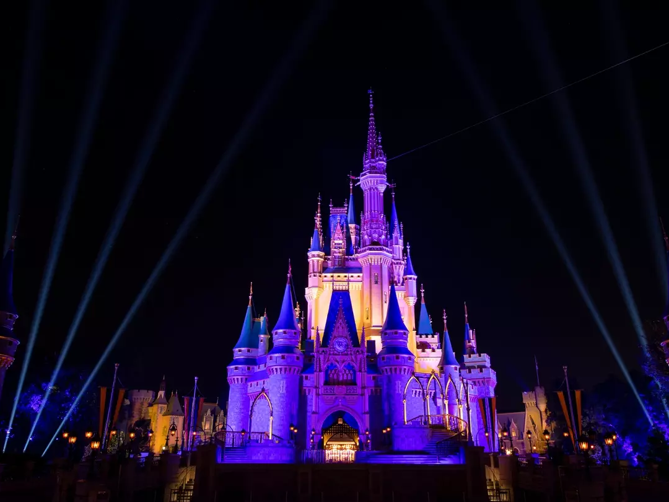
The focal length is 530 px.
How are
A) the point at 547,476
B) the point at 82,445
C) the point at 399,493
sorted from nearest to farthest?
the point at 547,476
the point at 399,493
the point at 82,445

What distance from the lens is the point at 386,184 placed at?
221 feet

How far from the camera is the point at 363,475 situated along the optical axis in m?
32.0

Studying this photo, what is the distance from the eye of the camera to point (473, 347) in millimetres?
66169

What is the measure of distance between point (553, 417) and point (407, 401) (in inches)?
1240

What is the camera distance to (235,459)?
40367mm

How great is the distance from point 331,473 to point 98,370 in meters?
34.6

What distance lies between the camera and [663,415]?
1705 inches

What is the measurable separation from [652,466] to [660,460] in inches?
560

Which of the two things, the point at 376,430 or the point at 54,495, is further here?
the point at 376,430

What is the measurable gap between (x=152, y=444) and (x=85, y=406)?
1998 centimetres

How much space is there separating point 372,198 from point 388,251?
8.31m

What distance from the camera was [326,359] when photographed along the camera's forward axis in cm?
4814

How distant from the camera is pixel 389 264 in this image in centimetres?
6085

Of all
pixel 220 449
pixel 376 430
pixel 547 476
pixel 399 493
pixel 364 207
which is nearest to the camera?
pixel 547 476

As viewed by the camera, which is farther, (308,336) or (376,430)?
(308,336)

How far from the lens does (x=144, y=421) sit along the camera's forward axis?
230 feet

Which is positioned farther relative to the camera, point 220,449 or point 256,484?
point 220,449

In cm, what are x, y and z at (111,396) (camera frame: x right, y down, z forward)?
(-1397, 913, 3341)

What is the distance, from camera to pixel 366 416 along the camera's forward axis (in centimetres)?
4586

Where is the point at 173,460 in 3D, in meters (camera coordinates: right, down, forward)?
(-9.47, 12.33, 31.21)

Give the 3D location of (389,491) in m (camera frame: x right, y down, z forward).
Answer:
(3.28, 14.22, 31.17)

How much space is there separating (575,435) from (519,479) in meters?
7.86
